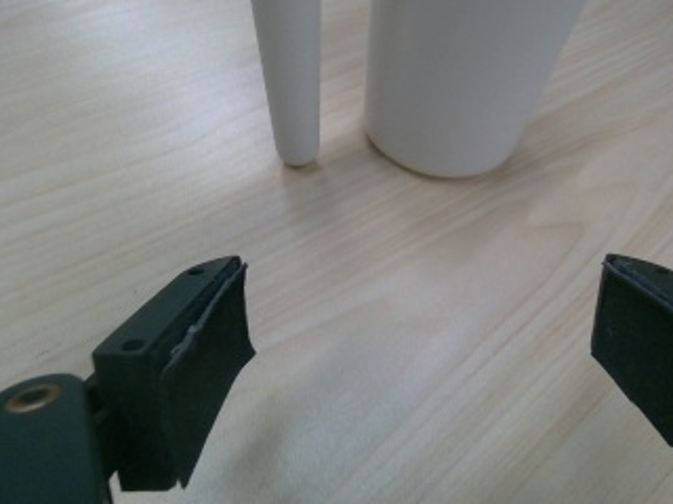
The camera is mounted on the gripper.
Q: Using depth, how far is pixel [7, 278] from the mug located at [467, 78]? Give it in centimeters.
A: 16.4 cm.
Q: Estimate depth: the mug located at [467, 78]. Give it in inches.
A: 5.8 in.
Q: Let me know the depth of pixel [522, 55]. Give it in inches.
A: 5.5 in.
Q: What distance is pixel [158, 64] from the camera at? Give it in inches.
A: 8.9 in.
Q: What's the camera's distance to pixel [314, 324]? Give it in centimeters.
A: 15.0 cm.
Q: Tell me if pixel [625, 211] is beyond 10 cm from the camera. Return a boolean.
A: True
